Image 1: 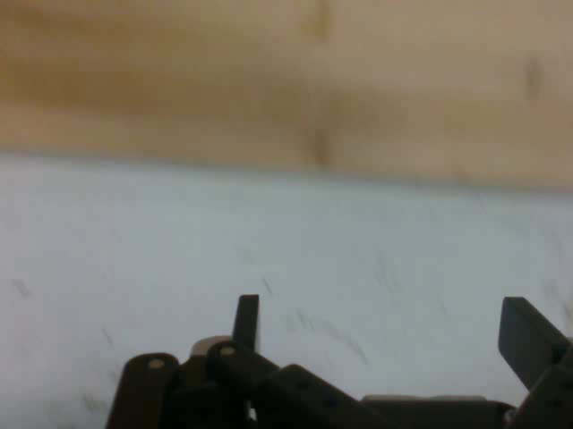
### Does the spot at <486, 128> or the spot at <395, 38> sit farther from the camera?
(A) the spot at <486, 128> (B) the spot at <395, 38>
A

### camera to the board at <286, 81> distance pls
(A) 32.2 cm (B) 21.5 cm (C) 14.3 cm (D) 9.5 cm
A

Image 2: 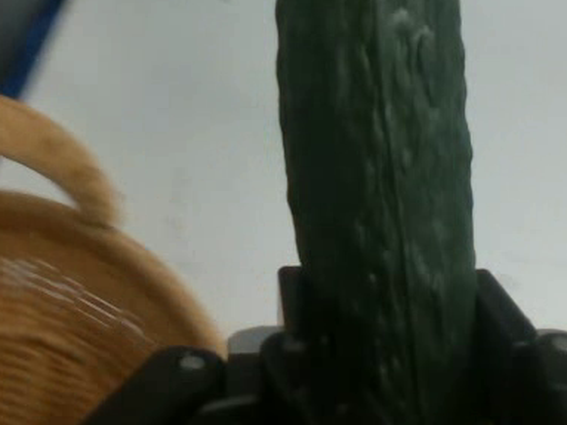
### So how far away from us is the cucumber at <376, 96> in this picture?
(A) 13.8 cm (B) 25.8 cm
A

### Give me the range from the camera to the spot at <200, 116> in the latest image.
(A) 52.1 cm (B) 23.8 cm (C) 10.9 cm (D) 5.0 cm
A

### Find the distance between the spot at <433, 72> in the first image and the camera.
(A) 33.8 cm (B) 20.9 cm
A

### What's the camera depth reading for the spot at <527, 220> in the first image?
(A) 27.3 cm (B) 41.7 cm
B

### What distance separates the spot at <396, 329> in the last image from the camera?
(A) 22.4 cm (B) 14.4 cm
B

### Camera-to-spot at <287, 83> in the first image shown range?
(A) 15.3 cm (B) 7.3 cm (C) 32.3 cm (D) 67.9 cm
C

